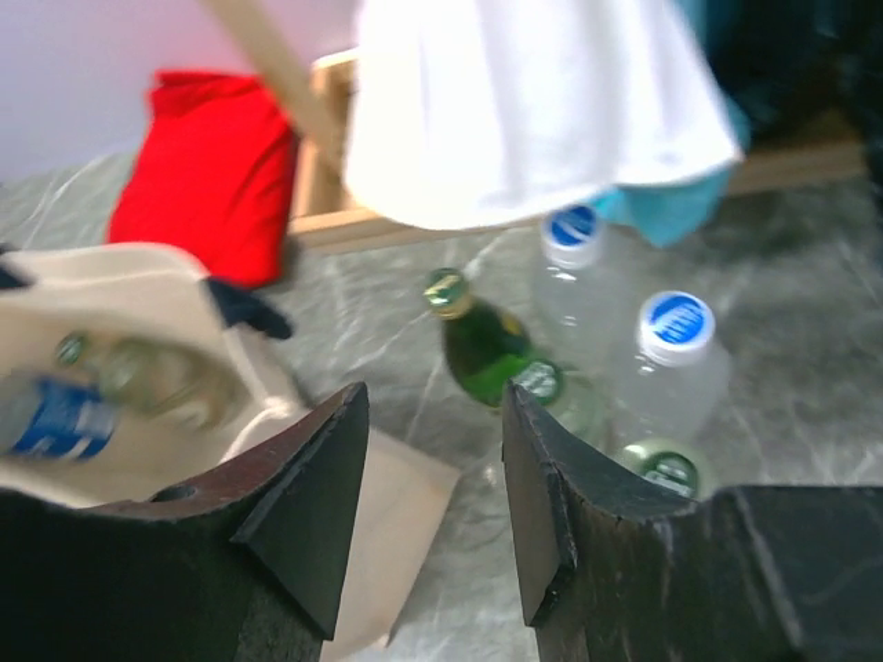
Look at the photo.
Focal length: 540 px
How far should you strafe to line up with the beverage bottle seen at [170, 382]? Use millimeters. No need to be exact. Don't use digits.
Two hundred thirty-six millimetres left.
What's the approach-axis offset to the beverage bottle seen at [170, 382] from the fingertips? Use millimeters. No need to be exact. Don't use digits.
One hundred seventy-five millimetres.
